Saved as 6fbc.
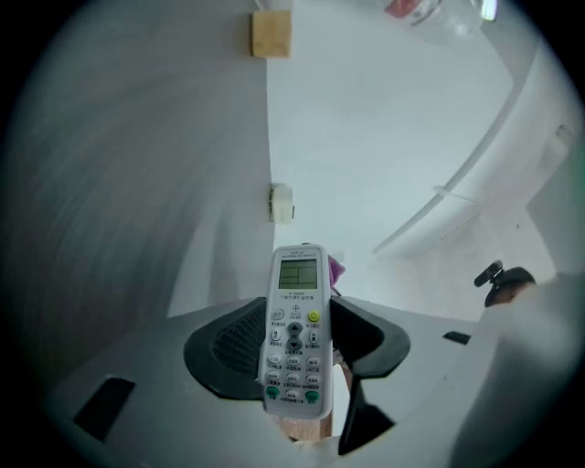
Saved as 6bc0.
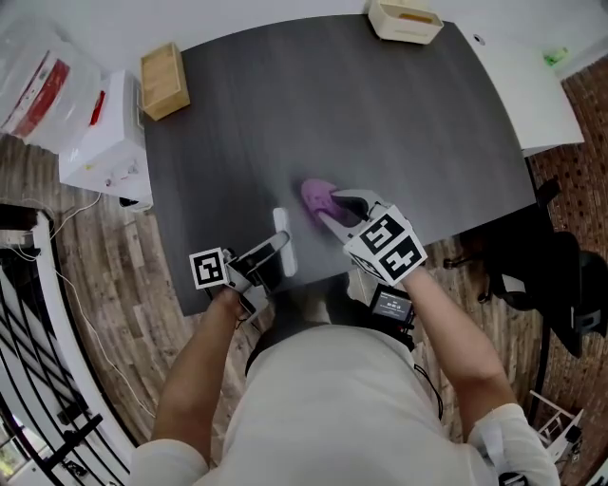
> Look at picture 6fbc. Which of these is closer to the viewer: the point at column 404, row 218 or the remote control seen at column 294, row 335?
remote control seen at column 294, row 335
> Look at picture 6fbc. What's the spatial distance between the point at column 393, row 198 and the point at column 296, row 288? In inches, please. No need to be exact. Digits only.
46
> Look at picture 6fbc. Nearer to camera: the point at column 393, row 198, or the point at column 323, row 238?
point at column 393, row 198
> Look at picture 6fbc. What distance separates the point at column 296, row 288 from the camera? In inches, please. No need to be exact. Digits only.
4
